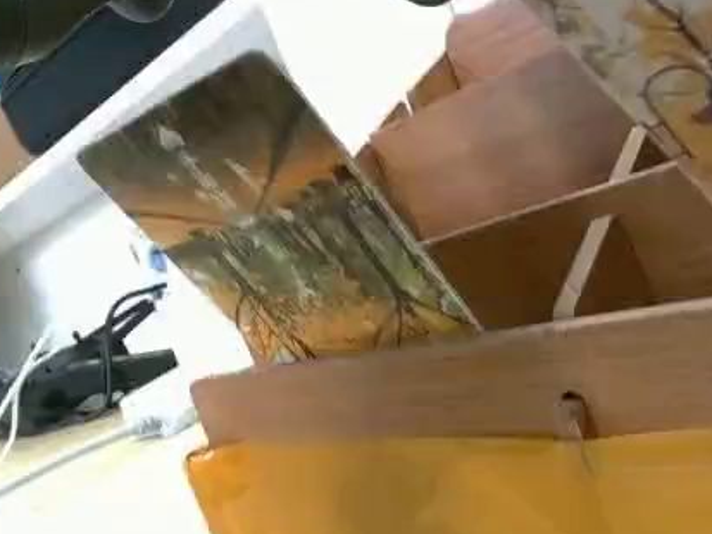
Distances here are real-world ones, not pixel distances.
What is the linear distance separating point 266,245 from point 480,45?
15.4cm

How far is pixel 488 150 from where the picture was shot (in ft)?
0.678

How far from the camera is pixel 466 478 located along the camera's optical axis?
0.113m

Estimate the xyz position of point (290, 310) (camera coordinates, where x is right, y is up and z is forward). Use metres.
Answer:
(-0.012, -0.007, 0.127)

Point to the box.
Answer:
(654, 347)

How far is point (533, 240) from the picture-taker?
0.130 metres

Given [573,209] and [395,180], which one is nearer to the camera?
[573,209]

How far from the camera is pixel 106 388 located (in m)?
0.582

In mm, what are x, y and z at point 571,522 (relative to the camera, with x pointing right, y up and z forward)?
(28, -34, 103)

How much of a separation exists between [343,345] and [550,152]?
0.097 metres

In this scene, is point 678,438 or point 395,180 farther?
point 395,180

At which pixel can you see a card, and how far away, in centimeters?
(274, 233), 11.5 centimeters

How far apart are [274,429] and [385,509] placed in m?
0.027

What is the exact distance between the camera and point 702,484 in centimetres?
9.0

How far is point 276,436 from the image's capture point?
0.142 meters

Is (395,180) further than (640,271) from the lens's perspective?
Yes

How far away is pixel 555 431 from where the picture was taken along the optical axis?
0.101m

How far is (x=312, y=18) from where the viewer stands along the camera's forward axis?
0.439 meters

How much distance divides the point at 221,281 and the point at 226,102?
0.041 m
